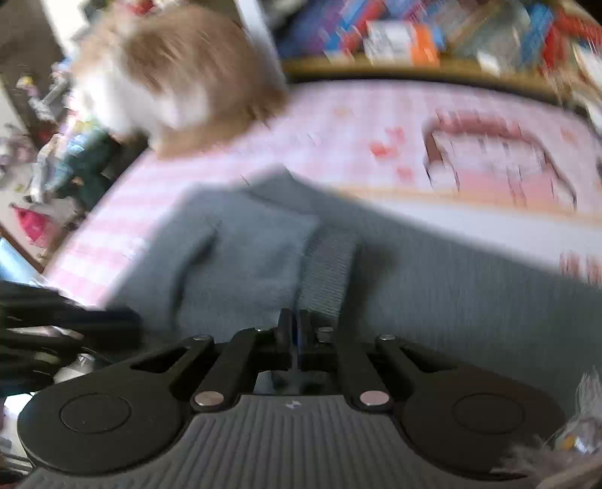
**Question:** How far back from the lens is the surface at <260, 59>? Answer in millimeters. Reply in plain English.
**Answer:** The distance from the camera to the surface at <260, 59> is 488 mm.

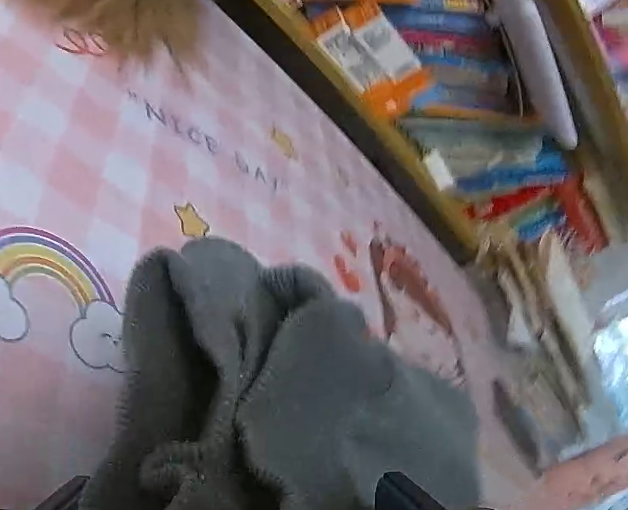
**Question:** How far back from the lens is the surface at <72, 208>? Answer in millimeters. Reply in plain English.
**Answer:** The distance from the camera to the surface at <72, 208> is 230 mm.

